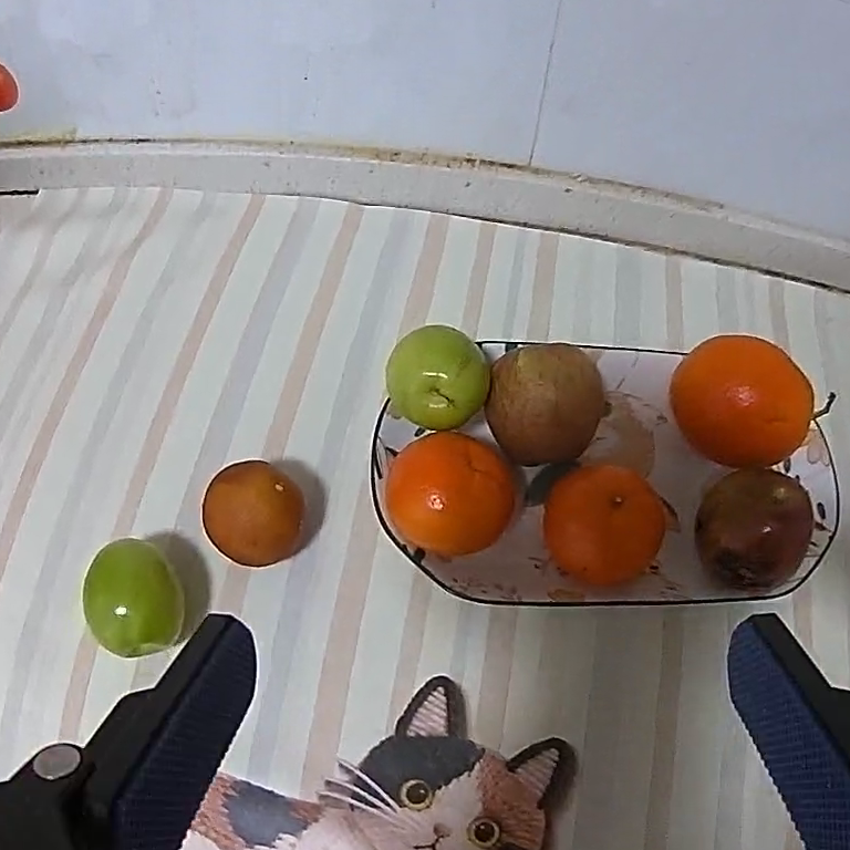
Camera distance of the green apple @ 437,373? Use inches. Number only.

13.1

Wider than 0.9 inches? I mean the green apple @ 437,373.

yes

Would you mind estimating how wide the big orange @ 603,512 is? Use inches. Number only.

2.5

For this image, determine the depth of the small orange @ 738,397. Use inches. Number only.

13.6

